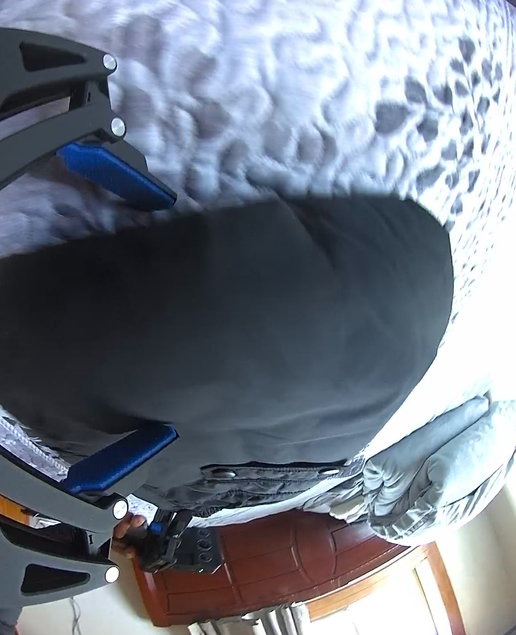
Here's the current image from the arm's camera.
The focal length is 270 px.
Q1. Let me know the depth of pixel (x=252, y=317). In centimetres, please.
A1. Somewhere near 9.0 centimeters.

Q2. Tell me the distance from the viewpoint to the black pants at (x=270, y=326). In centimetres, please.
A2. That's 9.2 centimeters.

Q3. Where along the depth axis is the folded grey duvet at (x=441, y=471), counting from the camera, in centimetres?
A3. Roughly 58.7 centimeters from the viewpoint.

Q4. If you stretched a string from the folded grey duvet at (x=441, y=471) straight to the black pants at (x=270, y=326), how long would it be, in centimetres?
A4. About 89.1 centimeters.

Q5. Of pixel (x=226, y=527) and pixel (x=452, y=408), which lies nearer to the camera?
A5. Pixel (x=452, y=408) is closest.

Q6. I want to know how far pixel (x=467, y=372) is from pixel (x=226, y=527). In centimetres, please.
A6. About 118.9 centimeters.

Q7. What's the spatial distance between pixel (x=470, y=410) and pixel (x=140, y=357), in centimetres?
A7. Somewhere around 113.3 centimeters.

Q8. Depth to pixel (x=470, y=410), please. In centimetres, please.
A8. About 74.6 centimeters.

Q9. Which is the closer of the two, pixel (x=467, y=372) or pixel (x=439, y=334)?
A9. Looks like pixel (x=439, y=334).

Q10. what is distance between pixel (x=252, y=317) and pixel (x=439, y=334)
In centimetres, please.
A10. Approximately 11.1 centimeters.

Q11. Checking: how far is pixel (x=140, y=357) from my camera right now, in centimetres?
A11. Pixel (x=140, y=357) sits about 8.8 centimeters away.

